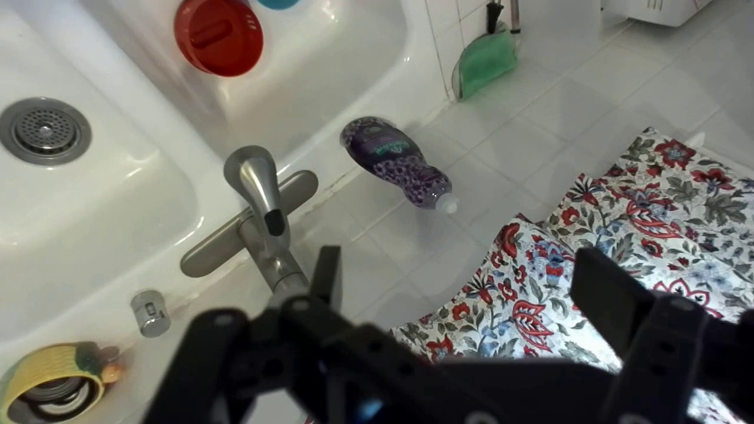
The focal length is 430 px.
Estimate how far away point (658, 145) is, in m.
0.571
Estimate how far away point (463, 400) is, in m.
0.073
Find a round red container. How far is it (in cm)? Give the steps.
Pixel: (221, 59)
Endpoints: (175, 38), (263, 38)
Apparent span = 263 - 175 = 88 px
Actual span: about 13.2 cm
Distance = focal length * actual span / apparent span = 430 * 13.2 / 88 = 64.5 cm
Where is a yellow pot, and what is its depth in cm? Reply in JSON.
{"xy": [53, 361], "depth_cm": 61.9}
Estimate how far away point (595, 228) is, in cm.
53.5
